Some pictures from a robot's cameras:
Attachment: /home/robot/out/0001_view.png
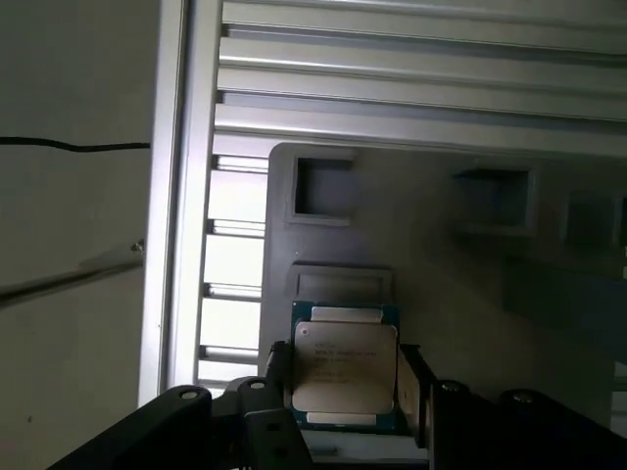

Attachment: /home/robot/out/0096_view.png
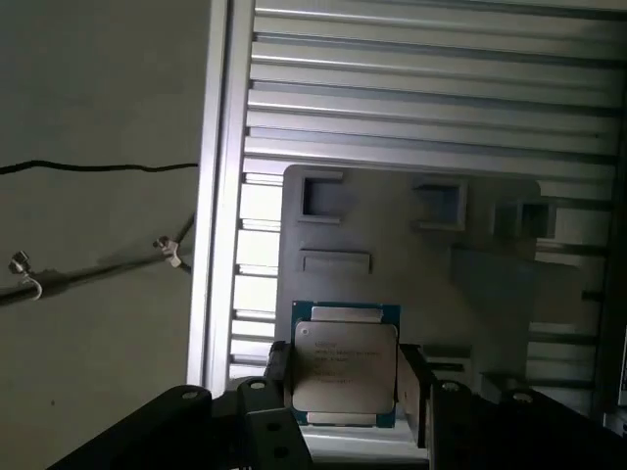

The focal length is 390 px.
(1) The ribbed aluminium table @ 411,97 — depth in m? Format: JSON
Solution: {"answer_m": 0.329}
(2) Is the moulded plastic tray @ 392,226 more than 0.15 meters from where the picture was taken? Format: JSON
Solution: {"answer": true}
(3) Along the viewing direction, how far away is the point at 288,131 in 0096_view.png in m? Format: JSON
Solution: {"answer_m": 0.332}
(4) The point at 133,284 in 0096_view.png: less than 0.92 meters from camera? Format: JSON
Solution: {"answer": false}
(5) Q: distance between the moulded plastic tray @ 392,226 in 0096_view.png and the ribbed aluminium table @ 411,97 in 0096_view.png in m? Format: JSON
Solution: {"answer_m": 0.111}
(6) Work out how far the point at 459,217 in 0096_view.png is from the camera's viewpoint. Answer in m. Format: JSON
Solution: {"answer_m": 0.288}
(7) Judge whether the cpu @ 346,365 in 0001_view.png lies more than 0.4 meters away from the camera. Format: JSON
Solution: {"answer": false}
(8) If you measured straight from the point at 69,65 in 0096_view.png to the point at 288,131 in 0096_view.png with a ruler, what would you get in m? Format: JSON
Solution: {"answer_m": 1.162}
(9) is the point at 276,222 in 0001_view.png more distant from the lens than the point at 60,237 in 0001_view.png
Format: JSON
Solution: {"answer": false}
